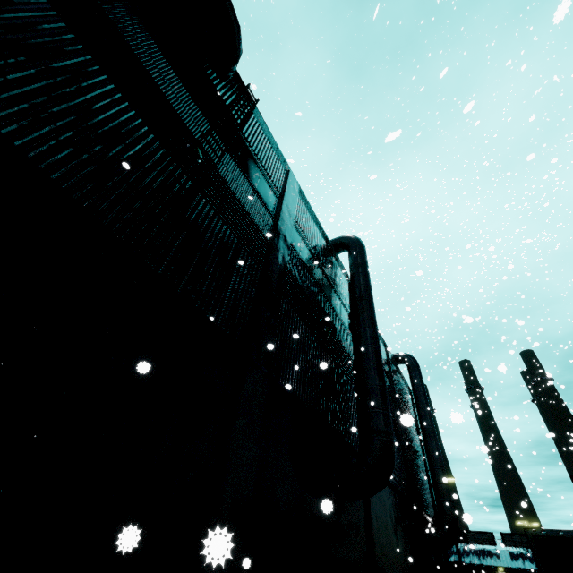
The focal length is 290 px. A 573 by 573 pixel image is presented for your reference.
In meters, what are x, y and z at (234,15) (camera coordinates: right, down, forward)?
(-1.63, -8.42, 8.91)

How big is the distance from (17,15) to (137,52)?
2.61m

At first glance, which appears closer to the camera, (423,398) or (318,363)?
(318,363)

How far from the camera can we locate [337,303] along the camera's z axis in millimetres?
15211

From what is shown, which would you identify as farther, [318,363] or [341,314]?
[341,314]

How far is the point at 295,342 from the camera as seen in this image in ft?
30.0

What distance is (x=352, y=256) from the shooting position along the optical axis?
1518 centimetres

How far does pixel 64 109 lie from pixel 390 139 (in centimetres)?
524

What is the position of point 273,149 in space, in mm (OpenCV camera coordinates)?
(-582, -6117, 12836)

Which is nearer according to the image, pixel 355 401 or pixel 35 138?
pixel 35 138

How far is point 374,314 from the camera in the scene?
12406 mm

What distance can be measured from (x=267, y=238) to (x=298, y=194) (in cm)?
565

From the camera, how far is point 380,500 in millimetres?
11875

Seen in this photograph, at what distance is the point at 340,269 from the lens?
1741 cm

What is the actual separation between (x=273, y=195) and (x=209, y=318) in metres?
7.15

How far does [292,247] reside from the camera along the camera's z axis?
11383 mm

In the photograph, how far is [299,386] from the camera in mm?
8578

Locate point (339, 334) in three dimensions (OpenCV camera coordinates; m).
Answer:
(2.52, 2.26, 13.53)

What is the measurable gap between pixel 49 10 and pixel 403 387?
92.9ft

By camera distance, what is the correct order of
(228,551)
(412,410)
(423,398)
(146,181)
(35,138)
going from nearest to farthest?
1. (228,551)
2. (35,138)
3. (146,181)
4. (423,398)
5. (412,410)

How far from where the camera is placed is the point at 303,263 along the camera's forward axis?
1193cm

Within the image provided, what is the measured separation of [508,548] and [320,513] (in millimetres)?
70120

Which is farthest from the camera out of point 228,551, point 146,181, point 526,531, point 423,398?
point 423,398
